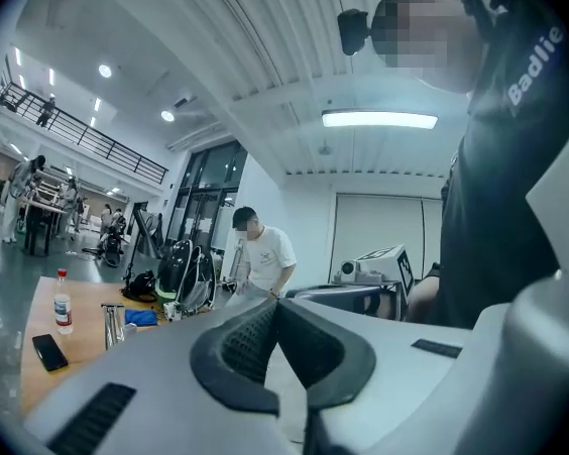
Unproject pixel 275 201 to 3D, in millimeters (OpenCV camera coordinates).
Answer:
(-182, -563, 3217)

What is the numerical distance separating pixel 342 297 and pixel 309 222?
9.291 ft

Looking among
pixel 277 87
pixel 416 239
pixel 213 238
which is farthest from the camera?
pixel 213 238

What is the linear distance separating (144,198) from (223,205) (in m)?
3.652

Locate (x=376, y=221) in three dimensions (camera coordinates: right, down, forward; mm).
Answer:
(1753, -110, 2667)

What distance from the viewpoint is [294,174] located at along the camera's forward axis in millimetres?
3170

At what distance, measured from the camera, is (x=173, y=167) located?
479.5cm

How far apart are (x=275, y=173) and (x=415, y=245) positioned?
2981mm

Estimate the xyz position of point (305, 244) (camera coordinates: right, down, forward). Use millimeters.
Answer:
(396, 328, 2887)

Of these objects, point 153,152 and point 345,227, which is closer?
point 345,227

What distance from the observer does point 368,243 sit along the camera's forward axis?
2636mm

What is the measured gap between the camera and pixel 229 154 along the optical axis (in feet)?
14.188

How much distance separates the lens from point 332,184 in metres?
2.933

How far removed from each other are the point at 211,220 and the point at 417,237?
16.269 feet

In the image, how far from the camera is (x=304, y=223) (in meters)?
2.969

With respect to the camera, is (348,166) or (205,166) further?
(205,166)

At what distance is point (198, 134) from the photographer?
4.058 meters

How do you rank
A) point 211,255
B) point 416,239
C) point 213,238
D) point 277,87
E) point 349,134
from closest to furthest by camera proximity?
1. point 211,255
2. point 277,87
3. point 349,134
4. point 416,239
5. point 213,238

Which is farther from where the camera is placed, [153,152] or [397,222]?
[153,152]

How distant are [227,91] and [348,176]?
2.516 m

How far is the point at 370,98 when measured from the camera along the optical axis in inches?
48.14

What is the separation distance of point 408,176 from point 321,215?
192.9 centimetres

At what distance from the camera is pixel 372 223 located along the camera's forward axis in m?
2.686
